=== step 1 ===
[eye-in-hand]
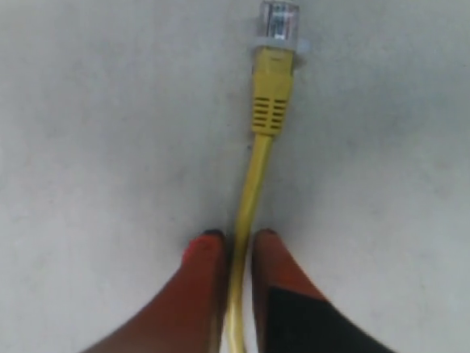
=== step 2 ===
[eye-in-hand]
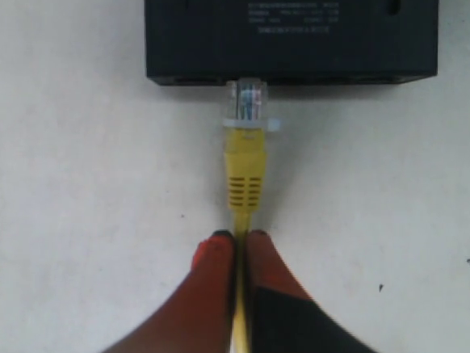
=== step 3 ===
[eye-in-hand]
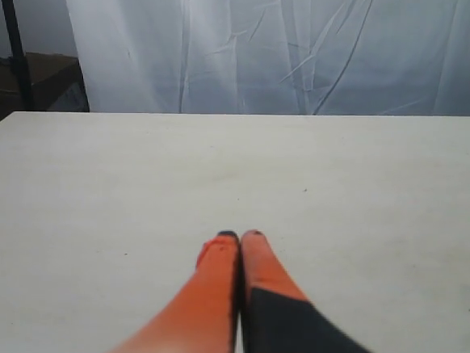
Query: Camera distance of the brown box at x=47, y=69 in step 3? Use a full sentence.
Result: From the lens, the brown box at x=47, y=69 in step 3 is about 88.4 cm away.
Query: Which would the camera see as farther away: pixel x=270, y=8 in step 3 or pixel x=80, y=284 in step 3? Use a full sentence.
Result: Of pixel x=270, y=8 in step 3 and pixel x=80, y=284 in step 3, the camera is farther from pixel x=270, y=8 in step 3.
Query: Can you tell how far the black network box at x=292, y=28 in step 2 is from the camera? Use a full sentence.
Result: The black network box at x=292, y=28 in step 2 is at a depth of 11.2 cm.
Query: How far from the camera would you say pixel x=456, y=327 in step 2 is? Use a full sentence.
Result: Pixel x=456, y=327 in step 2 has a depth from the camera of 14.2 cm.
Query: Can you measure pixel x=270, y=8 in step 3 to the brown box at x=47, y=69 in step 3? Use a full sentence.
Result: The distance of pixel x=270, y=8 in step 3 from the brown box at x=47, y=69 in step 3 is about 51.3 cm.
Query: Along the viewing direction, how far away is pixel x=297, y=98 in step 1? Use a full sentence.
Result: The distance from the camera to pixel x=297, y=98 in step 1 comes out to 12.4 cm.
